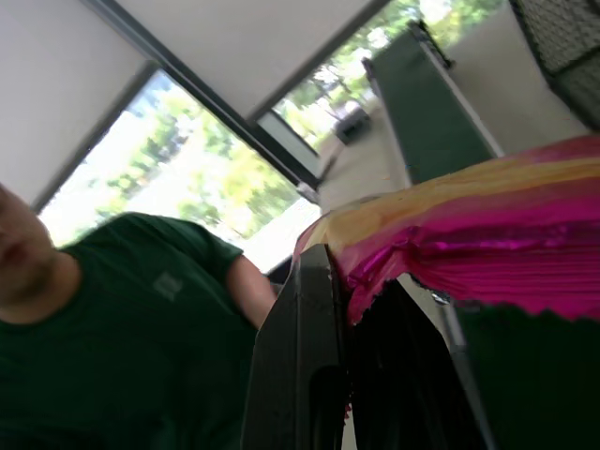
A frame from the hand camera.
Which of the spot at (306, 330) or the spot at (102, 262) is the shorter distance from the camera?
the spot at (306, 330)
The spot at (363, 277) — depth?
2.9 in
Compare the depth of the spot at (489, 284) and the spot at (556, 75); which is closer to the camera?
the spot at (489, 284)
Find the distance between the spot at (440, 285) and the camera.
2.9 in
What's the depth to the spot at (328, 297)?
2.7 in
